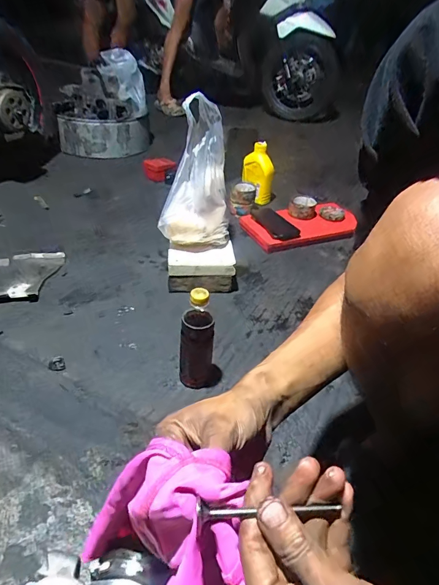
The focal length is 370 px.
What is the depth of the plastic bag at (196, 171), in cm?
84.3
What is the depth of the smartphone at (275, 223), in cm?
108.9
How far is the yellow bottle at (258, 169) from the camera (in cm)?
122.0
